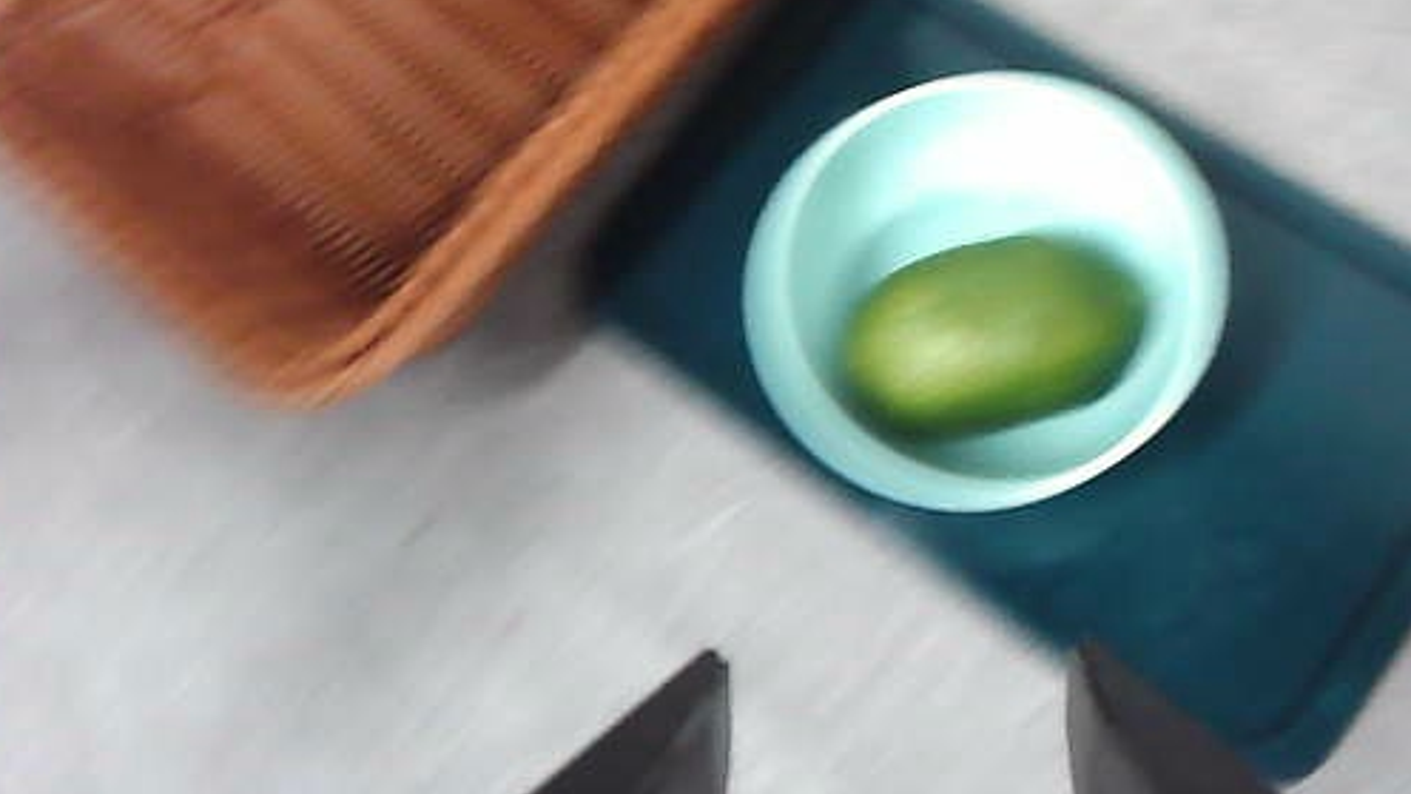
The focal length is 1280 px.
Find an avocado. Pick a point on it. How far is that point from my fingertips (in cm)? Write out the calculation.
Where the fingertips would meet: at (903, 691), depth ≈ 12.3 cm
Avocado: at (988, 334), depth ≈ 33.5 cm
Forward = object depth − fingertip depth = 33.5 − 12.3 = 21.2 cm
Right of the fingertips ≈ 2.4 cm
Down from the fingertips ≈ -4.2 cm
Distance = √(forward² + right² + down²) = √(21.2² + 2.4² + (-4.2)²) = 21.7 cm
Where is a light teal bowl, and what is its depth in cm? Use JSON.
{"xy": [817, 345], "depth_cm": 36.0}
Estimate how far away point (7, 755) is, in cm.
40.2
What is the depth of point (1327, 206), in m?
0.385
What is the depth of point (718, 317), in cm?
40.5
